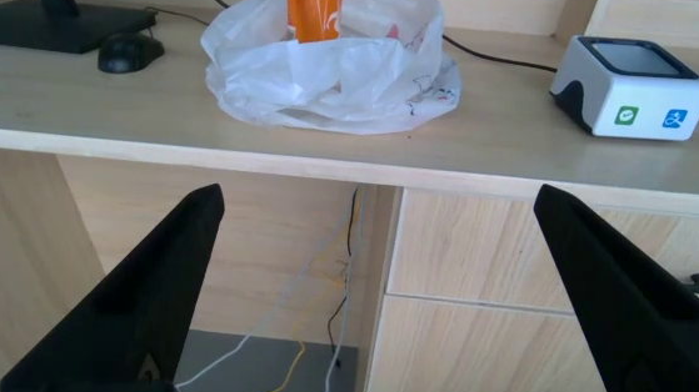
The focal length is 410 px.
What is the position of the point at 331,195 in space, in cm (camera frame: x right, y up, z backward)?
(-3.9, -0.1, -93.5)

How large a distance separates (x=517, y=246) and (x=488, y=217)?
4.4cm

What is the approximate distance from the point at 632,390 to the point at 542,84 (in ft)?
1.67

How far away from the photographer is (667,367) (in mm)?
74

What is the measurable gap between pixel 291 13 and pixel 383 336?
1.220 ft

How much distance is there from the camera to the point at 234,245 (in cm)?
106.0

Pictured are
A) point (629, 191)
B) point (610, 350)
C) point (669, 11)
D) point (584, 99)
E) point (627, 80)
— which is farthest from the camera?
point (669, 11)

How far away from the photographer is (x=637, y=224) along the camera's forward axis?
13.67 inches

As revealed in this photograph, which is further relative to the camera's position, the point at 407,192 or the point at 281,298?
the point at 281,298

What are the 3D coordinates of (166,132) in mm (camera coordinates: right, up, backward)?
(-157, 54, -357)

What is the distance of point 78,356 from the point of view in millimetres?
68

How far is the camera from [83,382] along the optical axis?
0.06 m

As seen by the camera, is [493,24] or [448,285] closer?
[448,285]

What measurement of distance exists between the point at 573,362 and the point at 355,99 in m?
0.39

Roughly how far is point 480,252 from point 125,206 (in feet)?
3.07

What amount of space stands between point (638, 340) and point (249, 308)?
3.973 ft

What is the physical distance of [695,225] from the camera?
342 mm

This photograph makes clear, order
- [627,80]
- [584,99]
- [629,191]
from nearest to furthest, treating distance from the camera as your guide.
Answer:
[629,191] → [627,80] → [584,99]

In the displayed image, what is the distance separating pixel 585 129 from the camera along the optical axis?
407 millimetres

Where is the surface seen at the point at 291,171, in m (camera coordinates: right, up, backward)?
(-0.047, 0.019, -0.337)

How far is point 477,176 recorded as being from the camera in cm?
32.8

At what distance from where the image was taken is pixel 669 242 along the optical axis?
355 mm

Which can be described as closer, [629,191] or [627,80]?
[629,191]
